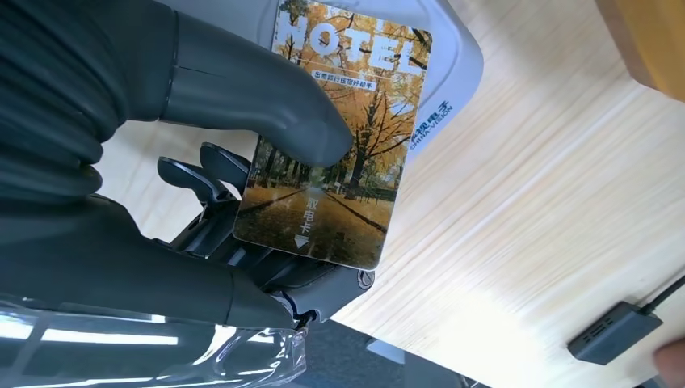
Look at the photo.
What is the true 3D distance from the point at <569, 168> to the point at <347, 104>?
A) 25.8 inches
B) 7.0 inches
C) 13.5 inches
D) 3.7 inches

B

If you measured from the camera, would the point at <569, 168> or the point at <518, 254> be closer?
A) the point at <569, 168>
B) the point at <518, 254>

A

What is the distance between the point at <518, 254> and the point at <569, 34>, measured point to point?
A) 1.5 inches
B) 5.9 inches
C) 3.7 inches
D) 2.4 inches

B

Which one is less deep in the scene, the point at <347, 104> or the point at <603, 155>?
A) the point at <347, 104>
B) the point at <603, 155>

A

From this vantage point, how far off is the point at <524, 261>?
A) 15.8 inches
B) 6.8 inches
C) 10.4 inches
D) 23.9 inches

C

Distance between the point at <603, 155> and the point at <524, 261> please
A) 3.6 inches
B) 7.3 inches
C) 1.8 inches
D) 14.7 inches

A

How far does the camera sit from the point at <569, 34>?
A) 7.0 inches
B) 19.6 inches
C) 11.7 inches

A

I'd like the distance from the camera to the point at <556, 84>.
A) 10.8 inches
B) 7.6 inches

B

